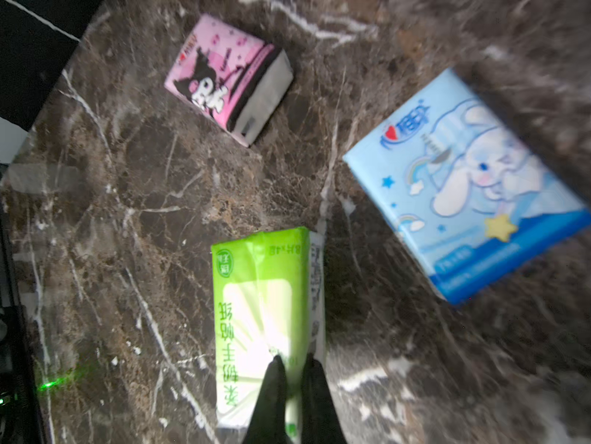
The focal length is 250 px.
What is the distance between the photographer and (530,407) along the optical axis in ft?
0.331

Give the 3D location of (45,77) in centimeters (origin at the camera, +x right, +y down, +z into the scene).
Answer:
(-33.0, -17.7, 32.6)

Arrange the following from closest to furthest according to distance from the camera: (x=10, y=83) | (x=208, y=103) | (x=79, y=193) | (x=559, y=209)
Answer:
(x=559, y=209), (x=208, y=103), (x=79, y=193), (x=10, y=83)

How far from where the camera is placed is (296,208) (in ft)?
0.503

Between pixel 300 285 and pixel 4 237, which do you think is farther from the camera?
pixel 4 237

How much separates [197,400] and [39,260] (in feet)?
0.857

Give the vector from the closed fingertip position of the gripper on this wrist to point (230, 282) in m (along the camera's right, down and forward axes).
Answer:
(-0.027, -0.028, 0.014)

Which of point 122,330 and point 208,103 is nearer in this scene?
point 208,103

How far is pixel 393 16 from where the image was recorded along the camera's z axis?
14.2cm

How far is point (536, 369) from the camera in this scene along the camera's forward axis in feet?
0.333

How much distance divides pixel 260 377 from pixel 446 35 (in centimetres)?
17.3

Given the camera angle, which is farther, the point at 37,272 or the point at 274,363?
the point at 37,272

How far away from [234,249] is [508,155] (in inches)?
4.34

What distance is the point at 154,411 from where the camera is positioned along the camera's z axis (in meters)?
0.183

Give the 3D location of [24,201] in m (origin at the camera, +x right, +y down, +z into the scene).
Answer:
(-0.343, -0.024, 0.307)

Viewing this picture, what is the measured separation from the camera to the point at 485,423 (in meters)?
0.106

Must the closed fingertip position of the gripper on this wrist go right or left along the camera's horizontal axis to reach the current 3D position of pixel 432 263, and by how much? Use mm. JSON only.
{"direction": "right", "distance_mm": 54}

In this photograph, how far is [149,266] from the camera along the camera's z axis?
20.1 centimetres

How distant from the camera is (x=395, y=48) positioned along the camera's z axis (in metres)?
0.139

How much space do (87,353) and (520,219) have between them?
32.4 centimetres

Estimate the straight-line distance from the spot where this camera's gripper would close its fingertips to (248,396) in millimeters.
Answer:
22

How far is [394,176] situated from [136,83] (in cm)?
25.5

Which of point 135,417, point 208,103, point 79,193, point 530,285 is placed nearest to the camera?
point 530,285

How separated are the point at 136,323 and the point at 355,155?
209 millimetres

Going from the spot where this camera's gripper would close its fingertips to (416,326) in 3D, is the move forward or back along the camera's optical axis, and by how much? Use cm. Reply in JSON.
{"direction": "forward", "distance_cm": 2.6}

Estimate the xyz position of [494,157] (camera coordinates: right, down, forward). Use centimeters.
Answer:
(7.3, -2.2, 9.3)

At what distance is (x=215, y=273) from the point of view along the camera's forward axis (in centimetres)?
11.4
